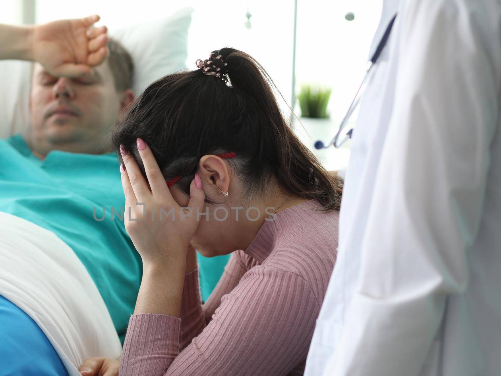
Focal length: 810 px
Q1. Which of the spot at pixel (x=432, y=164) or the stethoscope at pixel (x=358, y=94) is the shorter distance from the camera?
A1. The spot at pixel (x=432, y=164), it seems.

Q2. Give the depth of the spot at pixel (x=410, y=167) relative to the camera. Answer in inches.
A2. I'd say 32.7 in.

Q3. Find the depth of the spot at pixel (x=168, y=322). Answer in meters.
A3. The spot at pixel (x=168, y=322) sits about 1.218 m away.

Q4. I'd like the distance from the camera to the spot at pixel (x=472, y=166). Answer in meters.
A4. 0.823 m from the camera.

